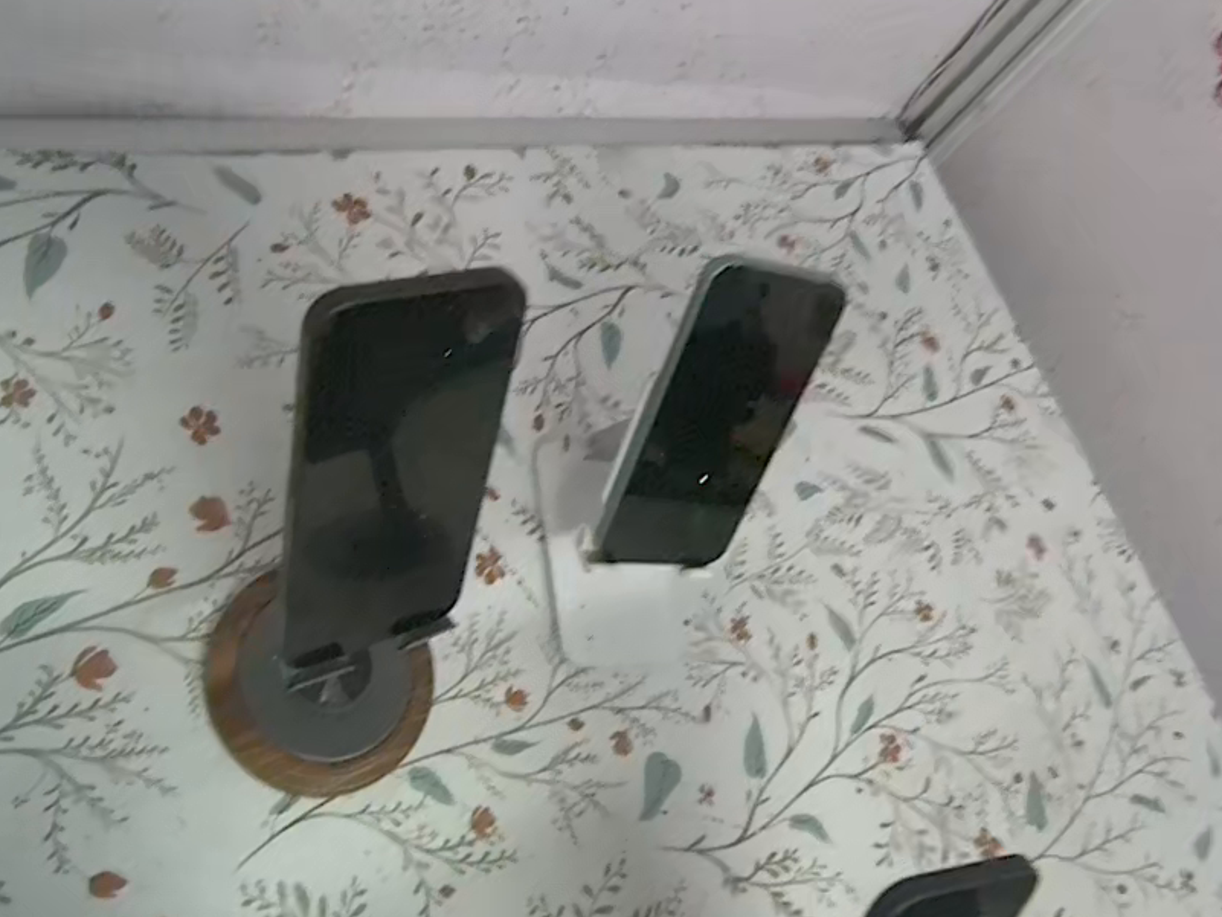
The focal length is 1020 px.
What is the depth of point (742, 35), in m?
0.693
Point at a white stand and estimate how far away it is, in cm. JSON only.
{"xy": [623, 608], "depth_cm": 51.0}
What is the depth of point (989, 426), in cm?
72.5
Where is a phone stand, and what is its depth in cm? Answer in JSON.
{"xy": [318, 734], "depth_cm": 41.2}
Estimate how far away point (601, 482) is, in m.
0.515
